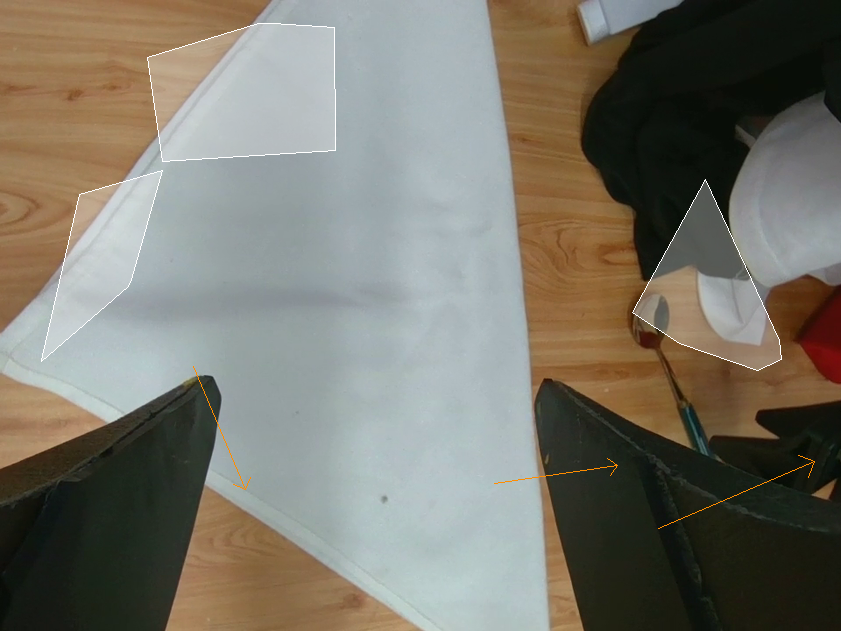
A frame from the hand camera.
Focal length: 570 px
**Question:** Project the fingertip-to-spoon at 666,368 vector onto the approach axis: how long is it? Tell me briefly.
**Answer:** Roughly 7.7 in.

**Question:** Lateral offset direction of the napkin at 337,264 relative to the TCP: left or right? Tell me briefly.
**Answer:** Left, judging by the image.

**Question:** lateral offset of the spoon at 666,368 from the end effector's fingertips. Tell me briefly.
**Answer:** For the spoon at 666,368: 9.4 in to the right.

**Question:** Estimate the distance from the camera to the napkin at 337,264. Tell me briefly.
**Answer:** The napkin at 337,264 sits about 14.8 in away.

